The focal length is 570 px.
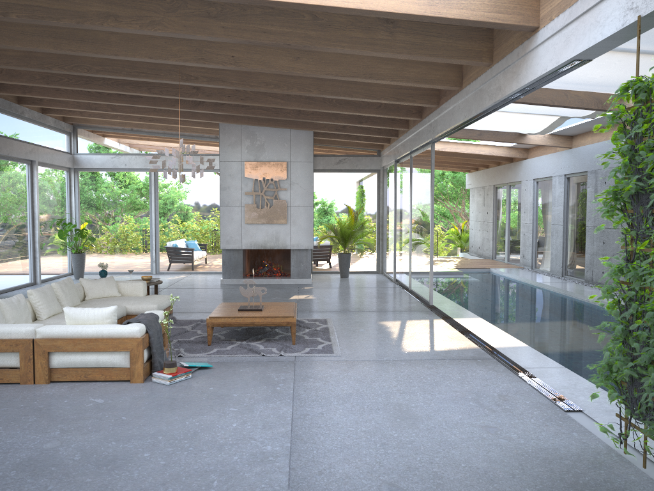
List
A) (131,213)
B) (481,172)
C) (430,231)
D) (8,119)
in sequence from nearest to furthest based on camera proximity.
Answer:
(430,231) → (8,119) → (131,213) → (481,172)

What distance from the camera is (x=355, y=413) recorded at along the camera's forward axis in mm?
4433

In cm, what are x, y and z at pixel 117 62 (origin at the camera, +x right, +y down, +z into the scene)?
(-298, -260, 807)

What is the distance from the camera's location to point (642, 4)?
3380 mm

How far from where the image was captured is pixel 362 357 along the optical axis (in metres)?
6.17

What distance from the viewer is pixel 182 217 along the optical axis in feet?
47.4

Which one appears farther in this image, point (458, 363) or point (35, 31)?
point (35, 31)

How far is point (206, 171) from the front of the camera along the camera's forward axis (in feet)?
47.2

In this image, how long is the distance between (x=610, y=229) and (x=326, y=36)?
8352 millimetres

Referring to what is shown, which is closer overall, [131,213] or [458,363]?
[458,363]

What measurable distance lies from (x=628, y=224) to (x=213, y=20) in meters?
4.39

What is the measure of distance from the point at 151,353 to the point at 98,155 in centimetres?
1012

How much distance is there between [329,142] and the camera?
13.9m

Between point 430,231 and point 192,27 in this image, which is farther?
point 430,231

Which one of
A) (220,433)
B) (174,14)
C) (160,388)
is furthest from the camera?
(174,14)

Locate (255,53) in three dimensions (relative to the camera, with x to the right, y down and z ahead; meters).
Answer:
(-0.88, -2.37, 7.00)

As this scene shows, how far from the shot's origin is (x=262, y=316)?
21.8 feet

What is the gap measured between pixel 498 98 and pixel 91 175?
1144 cm

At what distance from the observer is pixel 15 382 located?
5158 millimetres

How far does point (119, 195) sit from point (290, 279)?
522 cm

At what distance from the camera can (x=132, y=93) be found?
9260 millimetres

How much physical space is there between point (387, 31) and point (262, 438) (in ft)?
13.8

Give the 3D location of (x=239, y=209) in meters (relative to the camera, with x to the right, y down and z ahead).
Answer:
(-1.92, -0.79, 12.37)
